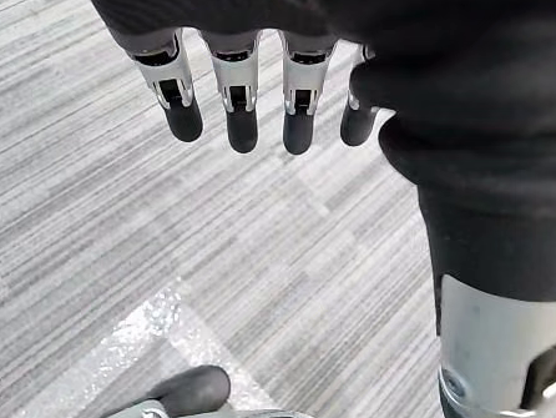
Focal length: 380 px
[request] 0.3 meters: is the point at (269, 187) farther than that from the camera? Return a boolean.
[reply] True
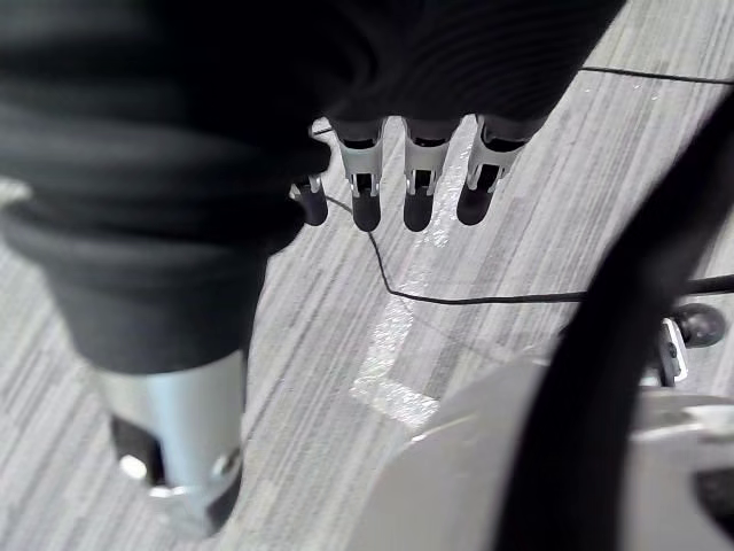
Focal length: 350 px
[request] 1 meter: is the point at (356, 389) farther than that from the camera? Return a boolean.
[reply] False
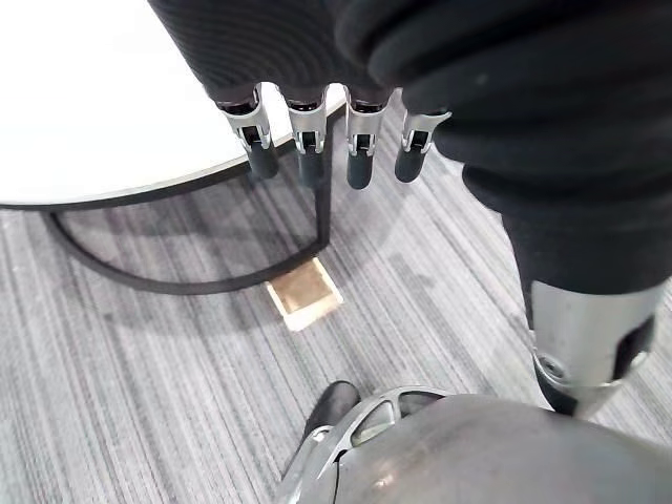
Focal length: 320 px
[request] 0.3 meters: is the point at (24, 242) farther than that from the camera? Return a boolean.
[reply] True
